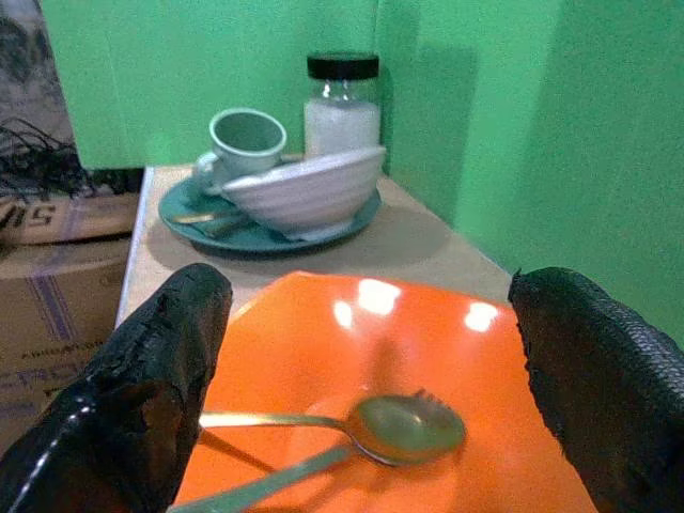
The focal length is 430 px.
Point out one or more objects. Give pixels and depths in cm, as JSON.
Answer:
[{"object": "spoons", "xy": [363, 433], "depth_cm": 20.5}]

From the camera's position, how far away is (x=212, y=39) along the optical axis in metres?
0.55

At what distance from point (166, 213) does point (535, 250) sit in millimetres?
324

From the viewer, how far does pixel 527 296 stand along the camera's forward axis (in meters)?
0.09

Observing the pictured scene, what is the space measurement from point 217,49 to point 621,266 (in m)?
0.52

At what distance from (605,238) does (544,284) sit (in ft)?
0.72

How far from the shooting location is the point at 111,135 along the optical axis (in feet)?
1.91

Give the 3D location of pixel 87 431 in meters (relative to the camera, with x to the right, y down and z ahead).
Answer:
(-0.032, 0.023, 0.055)

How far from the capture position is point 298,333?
0.803ft

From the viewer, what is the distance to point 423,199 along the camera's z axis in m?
0.48

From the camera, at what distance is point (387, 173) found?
565 millimetres

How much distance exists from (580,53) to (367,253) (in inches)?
8.51

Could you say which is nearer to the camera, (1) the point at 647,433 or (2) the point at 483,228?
(1) the point at 647,433

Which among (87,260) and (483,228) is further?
(87,260)

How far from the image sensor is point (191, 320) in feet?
0.26

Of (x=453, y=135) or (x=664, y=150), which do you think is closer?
(x=664, y=150)

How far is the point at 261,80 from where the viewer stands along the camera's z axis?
575mm

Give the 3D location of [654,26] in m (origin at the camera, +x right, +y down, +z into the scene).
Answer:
(0.164, -0.118, 0.225)
